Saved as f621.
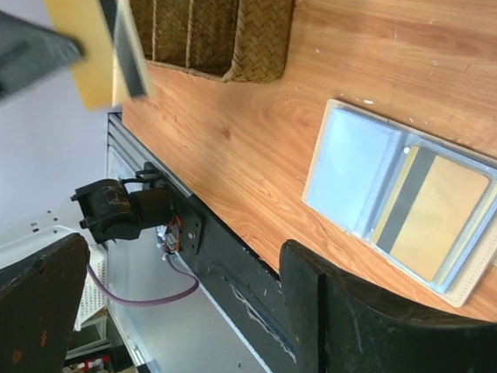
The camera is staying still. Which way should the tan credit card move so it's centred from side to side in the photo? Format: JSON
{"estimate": "left"}
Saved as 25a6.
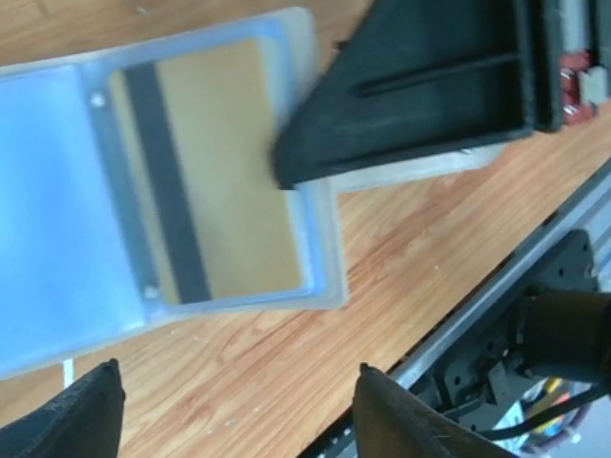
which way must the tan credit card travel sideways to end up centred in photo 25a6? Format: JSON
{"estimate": "right"}
